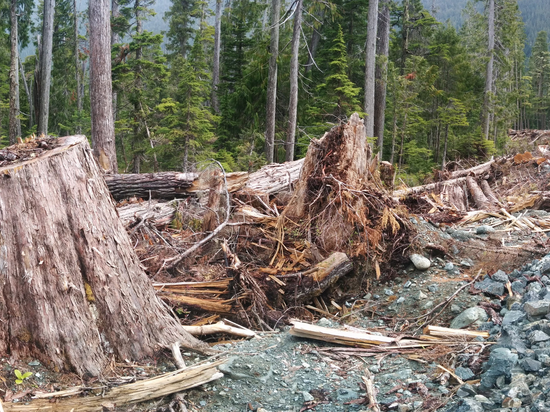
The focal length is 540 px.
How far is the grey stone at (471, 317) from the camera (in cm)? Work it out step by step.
Opposite edges: (450, 325), (488, 317)
True size ≈ 31.7 cm
Size in pixels = √((488 − 450)² + (325 − 317)²) = 39 px
Depth = focal length × true size ÷ size in pixels = 540 × 31.7 ÷ 39 = 438.9 cm
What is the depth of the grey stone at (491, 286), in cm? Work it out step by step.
Opposite edges: (475, 282), (503, 293)
True size ≈ 27.9 cm
Size in pixels = √((503 − 475)² + (293 − 282)²) = 30 px
Depth = focal length × true size ÷ size in pixels = 540 × 27.9 ÷ 30 = 502.2 cm
